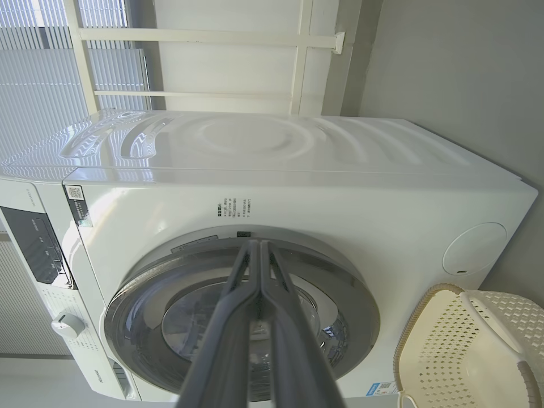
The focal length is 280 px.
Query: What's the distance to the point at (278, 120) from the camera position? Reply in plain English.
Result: It's 607 mm away.
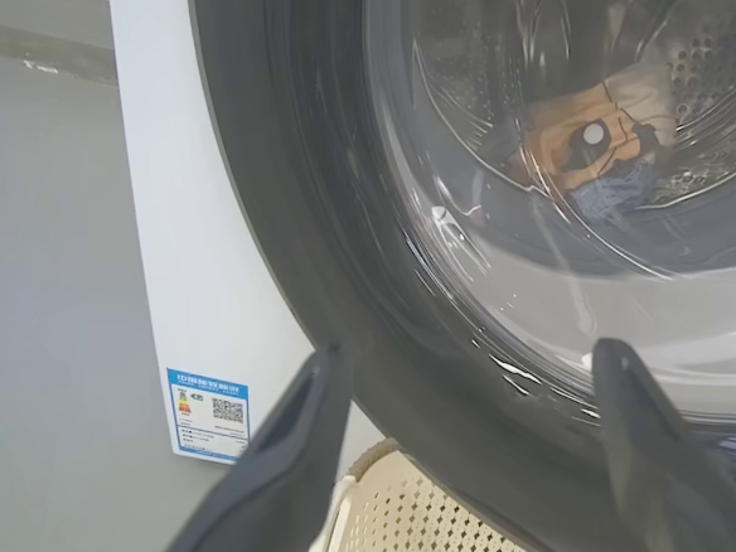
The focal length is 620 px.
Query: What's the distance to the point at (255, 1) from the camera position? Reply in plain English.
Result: It's 293 mm away.
